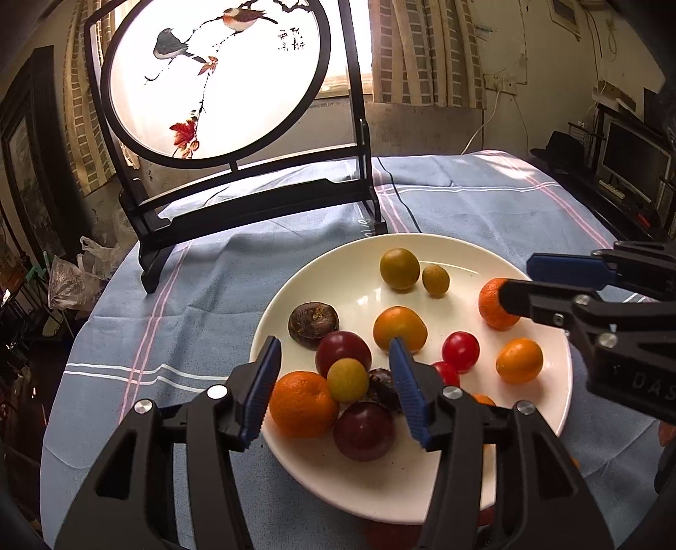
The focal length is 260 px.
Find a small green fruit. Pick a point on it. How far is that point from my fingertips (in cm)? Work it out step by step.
Where the fingertips would meet: at (333, 346), depth ≈ 13.1 cm
Small green fruit: at (347, 379), depth ≈ 14.2 cm
Forward = object depth - fingertip depth = 14.2 - 13.1 = 1.1 cm
Right of the fingertips ≈ 0.8 cm
Down from the fingertips ≈ 2.4 cm
Straight-line distance = sqrt(forward^2 + right^2 + down^2) = sqrt(1.1^2 + 0.8^2 + 2.4^2) = 2.8 cm
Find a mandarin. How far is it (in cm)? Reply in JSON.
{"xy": [303, 403], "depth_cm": 13.9}
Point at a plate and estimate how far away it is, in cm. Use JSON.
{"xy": [295, 461], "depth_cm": 12.5}
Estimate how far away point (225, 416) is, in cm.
7.0
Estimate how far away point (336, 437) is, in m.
0.133
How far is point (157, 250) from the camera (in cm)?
34.6
